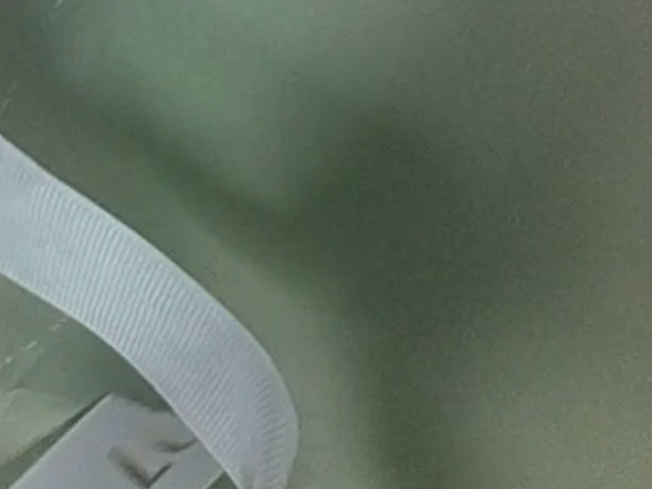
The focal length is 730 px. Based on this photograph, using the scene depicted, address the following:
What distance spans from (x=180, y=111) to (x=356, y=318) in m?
0.044

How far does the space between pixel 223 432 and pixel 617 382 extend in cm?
6.3

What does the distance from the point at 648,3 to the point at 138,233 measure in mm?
91

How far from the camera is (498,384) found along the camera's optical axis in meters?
0.114

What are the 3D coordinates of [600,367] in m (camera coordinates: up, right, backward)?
(-0.020, 0.044, -0.112)

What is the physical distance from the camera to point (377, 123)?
4.39 inches

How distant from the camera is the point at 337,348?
0.115 m

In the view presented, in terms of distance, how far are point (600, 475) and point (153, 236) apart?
85 millimetres

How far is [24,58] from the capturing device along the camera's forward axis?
11.9cm

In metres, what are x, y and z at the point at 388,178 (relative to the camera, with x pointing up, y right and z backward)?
(0.010, 0.010, -0.112)

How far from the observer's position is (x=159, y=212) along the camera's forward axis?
115 mm

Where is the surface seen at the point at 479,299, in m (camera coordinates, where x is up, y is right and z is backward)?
(-0.009, 0.024, -0.113)

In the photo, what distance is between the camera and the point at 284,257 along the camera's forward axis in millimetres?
114

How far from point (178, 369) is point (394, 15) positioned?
0.064m

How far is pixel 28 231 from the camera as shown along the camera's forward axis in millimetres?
112

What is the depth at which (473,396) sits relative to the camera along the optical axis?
115 millimetres

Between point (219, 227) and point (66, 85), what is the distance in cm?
3.7

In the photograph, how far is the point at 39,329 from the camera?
0.117 m
